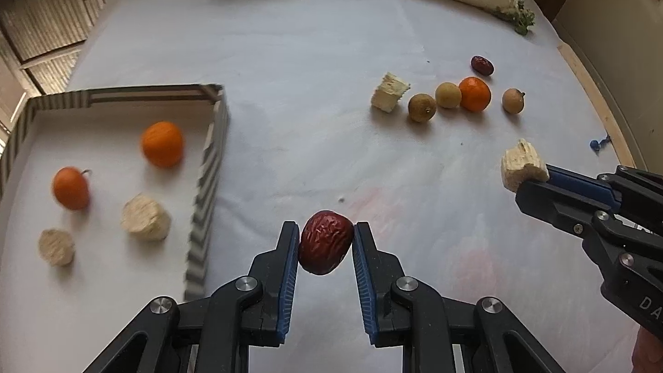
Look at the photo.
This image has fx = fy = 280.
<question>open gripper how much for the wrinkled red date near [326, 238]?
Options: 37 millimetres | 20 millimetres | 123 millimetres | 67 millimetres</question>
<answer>20 millimetres</answer>
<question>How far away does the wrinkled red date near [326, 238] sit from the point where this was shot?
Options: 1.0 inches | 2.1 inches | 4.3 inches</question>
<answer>4.3 inches</answer>
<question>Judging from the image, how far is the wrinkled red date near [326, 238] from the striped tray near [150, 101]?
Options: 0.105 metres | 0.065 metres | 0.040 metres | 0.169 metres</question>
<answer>0.169 metres</answer>
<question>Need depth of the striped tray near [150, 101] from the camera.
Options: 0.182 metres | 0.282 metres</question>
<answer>0.182 metres</answer>
